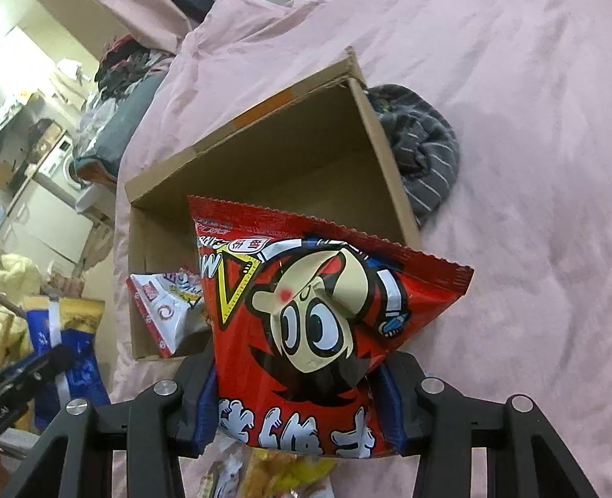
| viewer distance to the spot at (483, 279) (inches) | 9 |
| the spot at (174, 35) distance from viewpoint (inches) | 33 |
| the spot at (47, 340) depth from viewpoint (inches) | 6 |
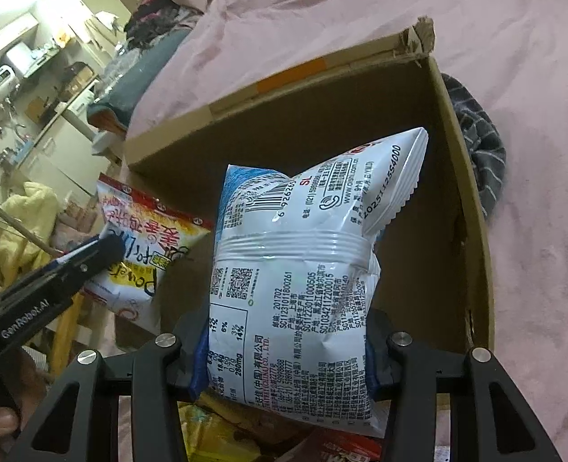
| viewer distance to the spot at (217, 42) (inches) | 22 |
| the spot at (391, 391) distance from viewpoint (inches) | 3 |
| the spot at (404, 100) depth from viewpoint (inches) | 6 |
